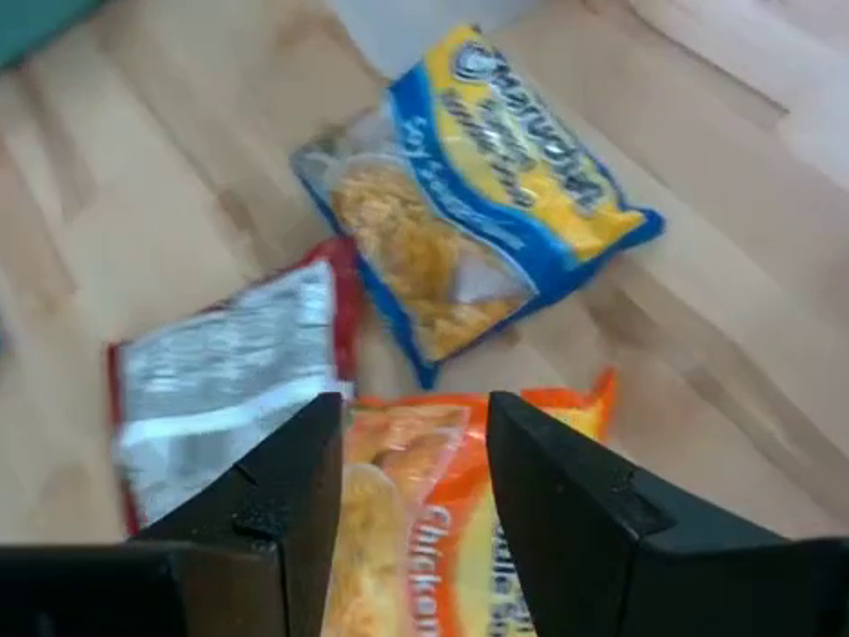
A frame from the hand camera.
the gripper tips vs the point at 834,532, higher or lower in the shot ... higher
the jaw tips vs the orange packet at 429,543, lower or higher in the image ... higher
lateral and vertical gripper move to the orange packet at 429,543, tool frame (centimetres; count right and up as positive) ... +1.0, -8.8
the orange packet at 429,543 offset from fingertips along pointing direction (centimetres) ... 6.9
